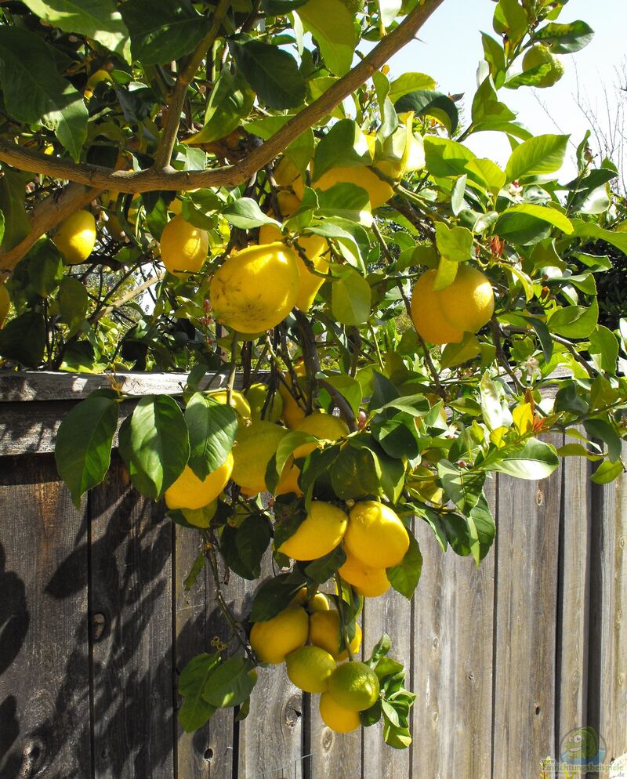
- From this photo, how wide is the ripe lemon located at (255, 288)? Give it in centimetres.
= 7.9
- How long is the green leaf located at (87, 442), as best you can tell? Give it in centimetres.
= 11.3
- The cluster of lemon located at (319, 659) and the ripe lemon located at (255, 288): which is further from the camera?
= cluster of lemon
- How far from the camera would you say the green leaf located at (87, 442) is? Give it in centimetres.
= 103.3
